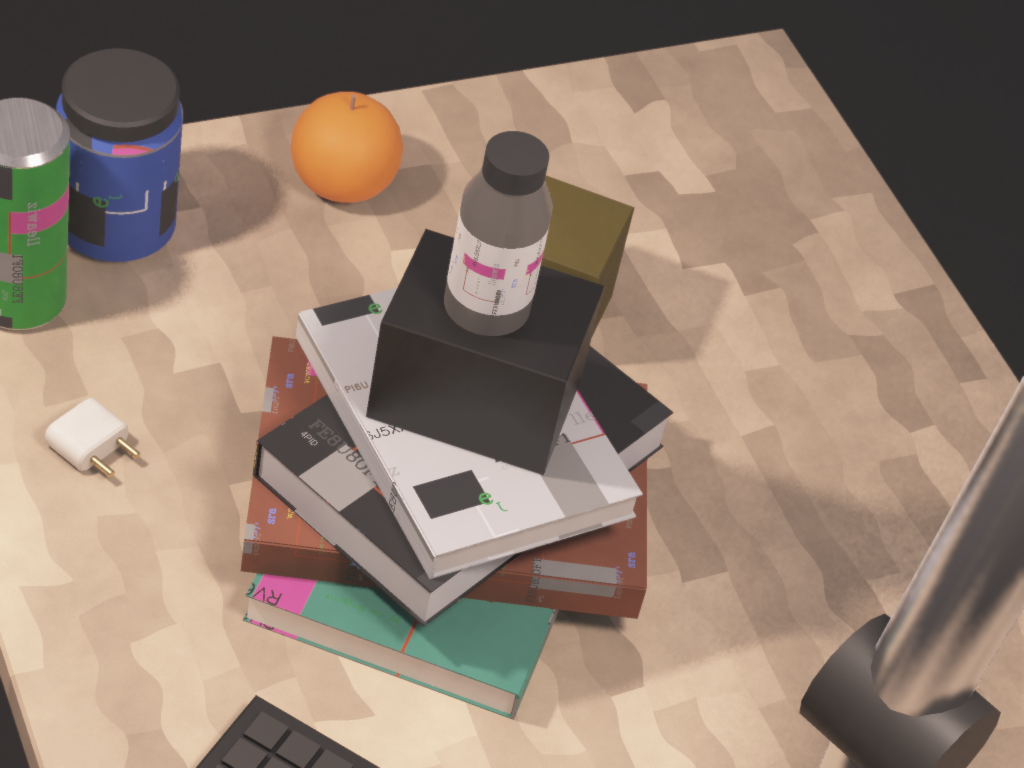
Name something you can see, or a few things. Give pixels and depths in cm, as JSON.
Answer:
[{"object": "bottle", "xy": [500, 237], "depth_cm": 118.0}, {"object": "plug", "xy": [89, 436], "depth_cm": 134.8}]

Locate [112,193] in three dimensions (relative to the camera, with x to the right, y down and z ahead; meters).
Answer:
(-0.224, -0.107, 1.409)

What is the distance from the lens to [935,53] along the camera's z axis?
2.904m

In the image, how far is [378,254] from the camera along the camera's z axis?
58.79 inches

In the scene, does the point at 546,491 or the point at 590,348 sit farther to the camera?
the point at 590,348

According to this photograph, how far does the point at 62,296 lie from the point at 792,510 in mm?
426

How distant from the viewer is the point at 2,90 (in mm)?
2637

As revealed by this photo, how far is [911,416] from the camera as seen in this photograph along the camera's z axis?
146.9cm

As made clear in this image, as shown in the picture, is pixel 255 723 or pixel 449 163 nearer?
pixel 255 723

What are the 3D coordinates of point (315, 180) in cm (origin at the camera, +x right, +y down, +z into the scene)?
(-11.6, -12.0, 148.6)

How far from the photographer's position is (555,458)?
128.0 cm

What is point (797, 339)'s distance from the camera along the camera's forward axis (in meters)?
1.497

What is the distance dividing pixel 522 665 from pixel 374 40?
5.212 ft

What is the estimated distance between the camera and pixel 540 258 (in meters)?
1.208

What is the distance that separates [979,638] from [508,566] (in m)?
0.312

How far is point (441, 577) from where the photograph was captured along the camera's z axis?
124.4 centimetres

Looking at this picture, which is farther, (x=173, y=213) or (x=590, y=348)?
(x=173, y=213)

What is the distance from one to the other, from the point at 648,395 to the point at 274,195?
0.299 metres
